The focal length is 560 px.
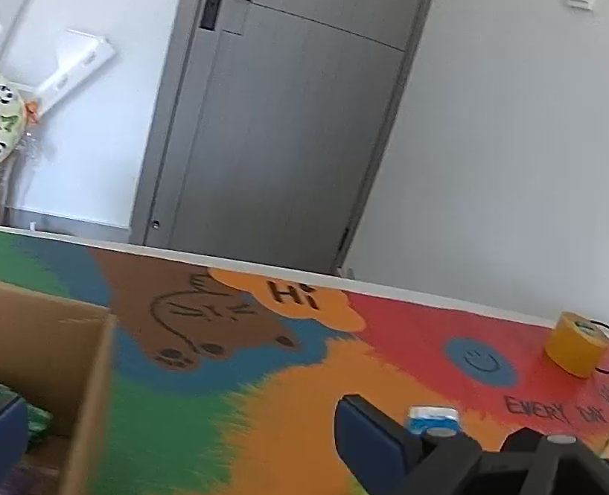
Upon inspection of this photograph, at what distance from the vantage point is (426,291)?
1.686 m

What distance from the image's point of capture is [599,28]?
111.1 cm

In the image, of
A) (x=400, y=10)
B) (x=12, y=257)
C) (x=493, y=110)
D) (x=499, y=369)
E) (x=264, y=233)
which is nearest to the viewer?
(x=12, y=257)

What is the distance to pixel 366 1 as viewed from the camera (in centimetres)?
184.4

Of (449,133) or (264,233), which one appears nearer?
(449,133)

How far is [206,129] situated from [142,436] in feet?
5.493

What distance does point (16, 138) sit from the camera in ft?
4.745

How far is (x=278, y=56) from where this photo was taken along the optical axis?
1849mm

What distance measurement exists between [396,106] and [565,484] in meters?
2.050

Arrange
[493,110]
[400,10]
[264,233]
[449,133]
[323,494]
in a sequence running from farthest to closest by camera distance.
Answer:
[264,233] > [400,10] > [449,133] > [493,110] > [323,494]

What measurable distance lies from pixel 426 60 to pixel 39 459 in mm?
1883

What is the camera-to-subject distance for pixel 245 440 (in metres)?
0.357

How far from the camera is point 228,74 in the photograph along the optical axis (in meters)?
1.832

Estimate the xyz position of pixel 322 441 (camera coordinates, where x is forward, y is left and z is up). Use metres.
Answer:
(0.382, -0.017, -0.138)

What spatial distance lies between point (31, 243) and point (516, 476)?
1.646 feet

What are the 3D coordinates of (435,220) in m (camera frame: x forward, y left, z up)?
(1.708, -0.412, 0.084)

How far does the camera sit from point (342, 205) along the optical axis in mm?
2172

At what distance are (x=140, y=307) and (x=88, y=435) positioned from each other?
27.2cm

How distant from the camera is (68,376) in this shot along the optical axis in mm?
268

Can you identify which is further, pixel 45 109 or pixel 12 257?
pixel 45 109

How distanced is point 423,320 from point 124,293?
0.332m

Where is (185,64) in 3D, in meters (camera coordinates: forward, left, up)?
(1.774, 0.381, 0.622)

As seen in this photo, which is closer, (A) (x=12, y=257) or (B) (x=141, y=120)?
(A) (x=12, y=257)
